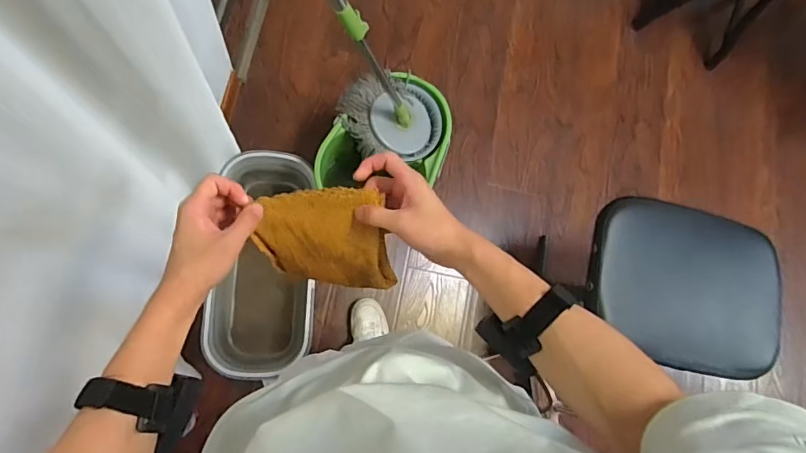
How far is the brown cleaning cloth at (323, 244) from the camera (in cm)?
49.8
